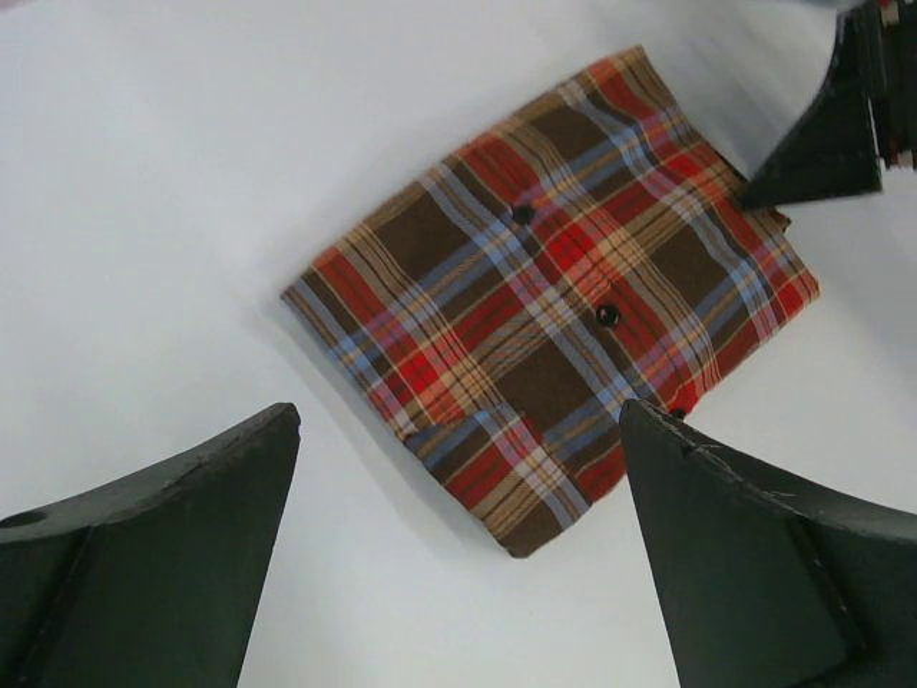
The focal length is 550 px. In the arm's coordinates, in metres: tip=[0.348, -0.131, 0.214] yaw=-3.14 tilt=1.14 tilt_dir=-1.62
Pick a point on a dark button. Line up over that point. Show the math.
Dark button: at (606, 314)
Spot straight below the gripper: (426, 455)
Gap right in the image ≈ 0.105 m
Gap up in the image ≈ 0.081 m
Image right, in the arm's axes = (cos(yaw), sin(yaw)) = (cos(-3.14), sin(-3.14)) = (-1.000, -0.002)
Image up, in the arm's axes = (-sin(yaw), cos(yaw)) = (0.002, -1.000)
Move = gap right * image right + gap up * image up = 0.105 * (-1.000, -0.002) + 0.081 * (0.002, -1.000) = (-0.105, -0.081) m
New position = tip + move = (0.348, -0.131) + (-0.105, -0.081) = (0.243, -0.212) m
Length of the move = sqrt((-0.105)^2 + (-0.081)^2) = 0.133 m
Already lined up (within 0.02 m)? 0.133 >= 0.02, so no
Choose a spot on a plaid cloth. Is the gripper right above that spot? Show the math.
Plaid cloth: at (456, 304)
Spot straight below the gripper: (426, 455)
Gap right in the image ≈ 0.016 m
Gap up in the image ≈ 0.088 m
Image right, in the arm's axes = (cos(yaw), sin(yaw)) = (cos(-3.14), sin(-3.14)) = (-1.000, -0.002)
Image up, in the arm's axes = (-sin(yaw), cos(yaw)) = (0.002, -1.000)
Move = gap right * image right + gap up * image up = 0.016 * (-1.000, -0.002) + 0.088 * (0.002, -1.000) = (-0.016, -0.088) m
New position = tip + move = (0.348, -0.131) + (-0.016, -0.088) = (0.332, -0.219) m
Length of the move = sqrt((-0.016)^2 + (-0.088)^2) = 0.089 m
Lined up (within 0.02 m)? 0.089 >= 0.02, so no
